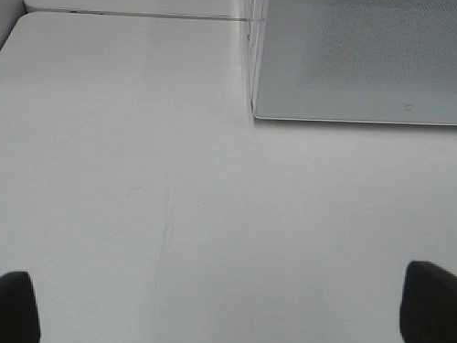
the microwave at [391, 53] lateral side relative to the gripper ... Right
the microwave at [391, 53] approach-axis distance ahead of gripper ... 36.6 cm
